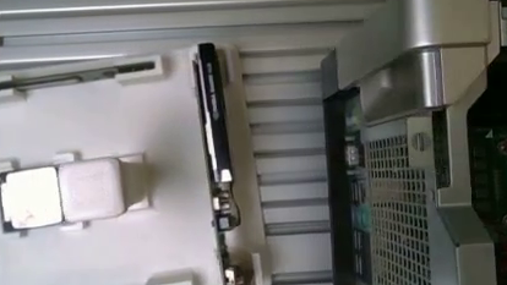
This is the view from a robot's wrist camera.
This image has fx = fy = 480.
Operator: Depth reading at the square silver processor chip at (30, 196)? Answer in a sentence.
Robot: From where the picture was taken, the square silver processor chip at (30, 196) is about 0.355 m away.
Operator: Not the length, the width: how wide is the square silver processor chip at (30, 196)? Answer in a sentence.
Robot: The real-world width of the square silver processor chip at (30, 196) is close to 0.044 m.
